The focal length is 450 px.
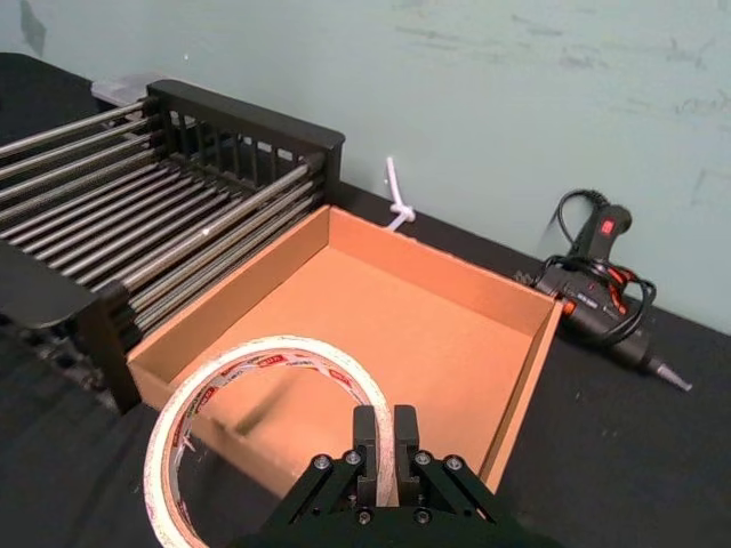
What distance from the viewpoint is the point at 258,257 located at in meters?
0.32

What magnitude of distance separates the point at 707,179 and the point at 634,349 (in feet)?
0.45

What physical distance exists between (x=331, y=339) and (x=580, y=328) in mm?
179

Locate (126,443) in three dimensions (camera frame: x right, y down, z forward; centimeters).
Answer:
(-13.5, 9.1, 24.8)

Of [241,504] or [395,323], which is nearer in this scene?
[241,504]

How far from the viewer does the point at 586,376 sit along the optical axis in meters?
0.31

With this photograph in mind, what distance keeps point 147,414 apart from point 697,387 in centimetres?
36.6

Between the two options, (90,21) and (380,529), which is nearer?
(380,529)

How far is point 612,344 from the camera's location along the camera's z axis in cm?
31.4

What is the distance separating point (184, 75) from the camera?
560 mm

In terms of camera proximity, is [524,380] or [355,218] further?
[355,218]

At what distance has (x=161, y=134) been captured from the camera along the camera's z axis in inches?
17.65

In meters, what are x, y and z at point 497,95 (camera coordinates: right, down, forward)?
(0.106, -0.153, 0.368)

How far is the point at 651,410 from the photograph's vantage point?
0.30 meters

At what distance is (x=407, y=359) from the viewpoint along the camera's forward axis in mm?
312

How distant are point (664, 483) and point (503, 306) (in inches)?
5.69

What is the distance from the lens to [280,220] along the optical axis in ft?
1.13
